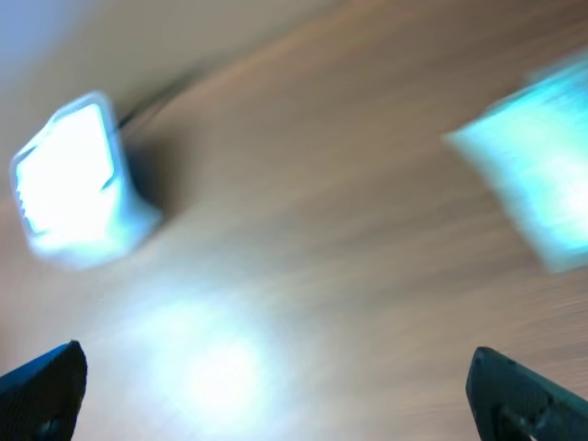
- Depth of the spot at (183, 212) from the viewer? Answer in mm.
- approximately 396 mm
- Guess how far the spot at (479, 163) is from the lens. Answer in mm.
- approximately 296 mm
- Does the camera see the spot at (463, 406) from a shorter distance than the spot at (61, 56)? Yes or no?
- yes
- Tell me if the spot at (241, 145) is farther away than the spot at (11, 337). Yes or no?
- no
- distance from camera to the spot at (115, 314)? Answer in mm.
- approximately 399 mm
- Length of the straight line joining the spot at (183, 212) and the spot at (61, 56)? Answer in mm.
- approximately 184 mm
